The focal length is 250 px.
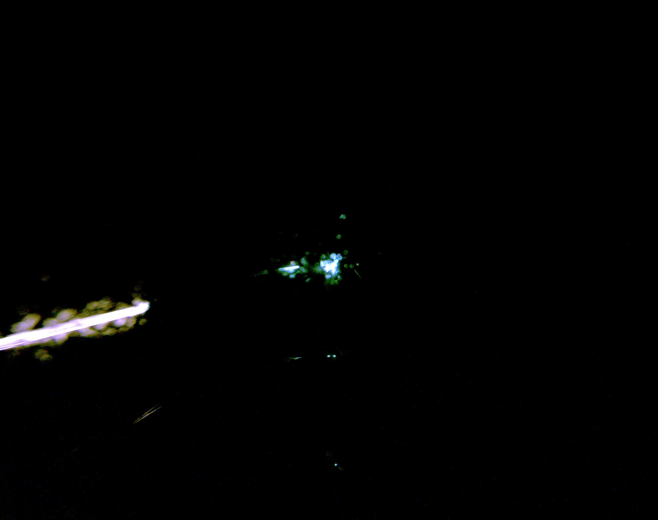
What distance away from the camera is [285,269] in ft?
110

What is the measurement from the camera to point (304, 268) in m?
34.0

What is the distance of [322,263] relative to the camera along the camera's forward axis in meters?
61.8

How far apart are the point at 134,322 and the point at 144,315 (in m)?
0.16

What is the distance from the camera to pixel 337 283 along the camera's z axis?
15885 mm

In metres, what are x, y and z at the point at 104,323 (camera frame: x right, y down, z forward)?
(-3.86, 1.08, 4.15)

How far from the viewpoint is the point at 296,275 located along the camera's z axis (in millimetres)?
33797

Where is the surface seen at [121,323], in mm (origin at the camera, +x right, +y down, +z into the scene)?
(-3632, 1094, 4224)

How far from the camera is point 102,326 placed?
415cm

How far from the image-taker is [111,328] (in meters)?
4.17

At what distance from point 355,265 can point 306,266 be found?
11.9 meters

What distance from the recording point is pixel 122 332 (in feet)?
14.0

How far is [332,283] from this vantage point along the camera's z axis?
51.3ft

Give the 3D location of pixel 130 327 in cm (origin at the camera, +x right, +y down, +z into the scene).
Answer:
(-348, 117, 422)
